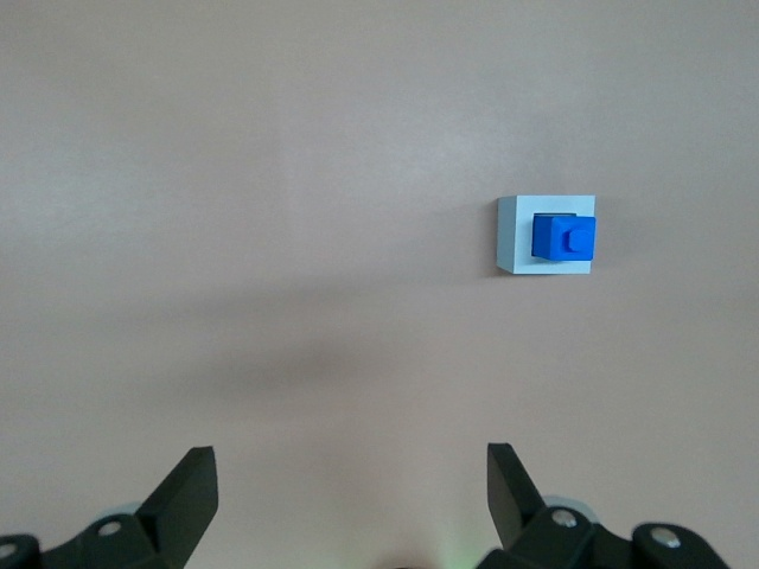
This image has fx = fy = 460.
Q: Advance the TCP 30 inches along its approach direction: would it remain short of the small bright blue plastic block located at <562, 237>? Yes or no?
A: No
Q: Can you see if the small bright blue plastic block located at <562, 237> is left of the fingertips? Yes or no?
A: No
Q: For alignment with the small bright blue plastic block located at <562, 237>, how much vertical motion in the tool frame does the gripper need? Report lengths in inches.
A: 2.4 inches up
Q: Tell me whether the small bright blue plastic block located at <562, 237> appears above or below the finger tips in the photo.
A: Above
